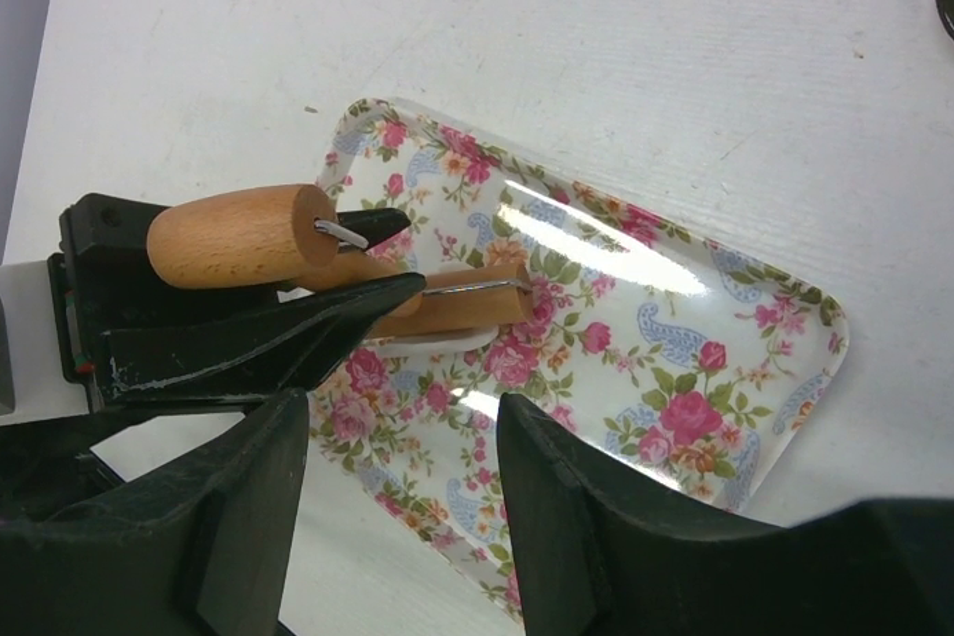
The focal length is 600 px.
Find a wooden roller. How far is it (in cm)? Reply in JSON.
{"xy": [236, 240], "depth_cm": 19.3}
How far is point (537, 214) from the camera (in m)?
0.322
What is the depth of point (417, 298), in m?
0.302
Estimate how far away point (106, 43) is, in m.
0.548
